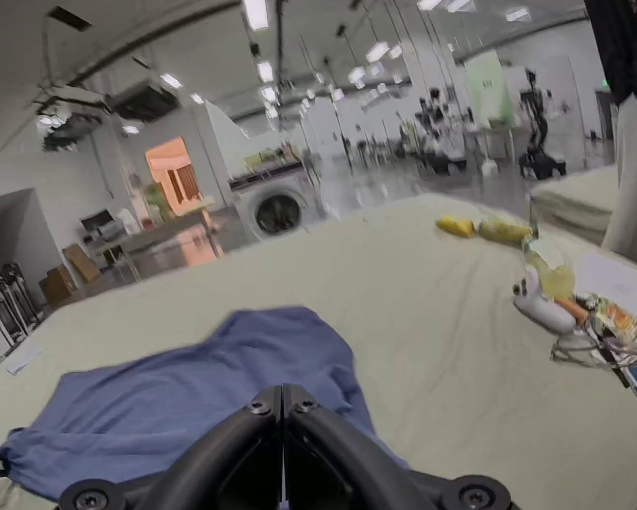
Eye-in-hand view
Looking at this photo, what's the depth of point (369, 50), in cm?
around 694.6 centimeters
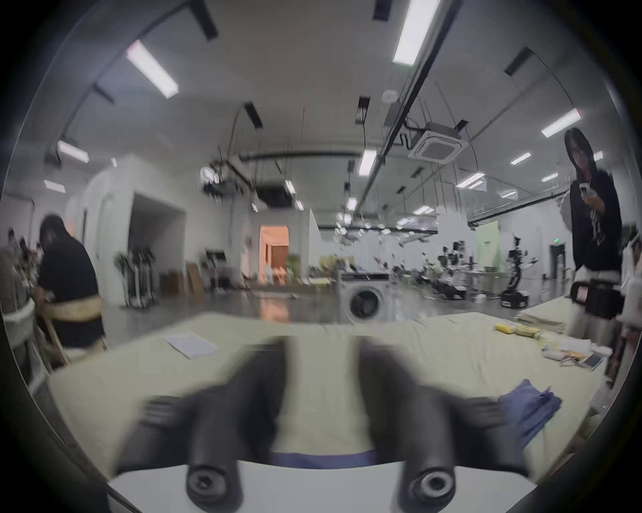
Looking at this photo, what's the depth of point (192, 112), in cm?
around 373.8 centimeters
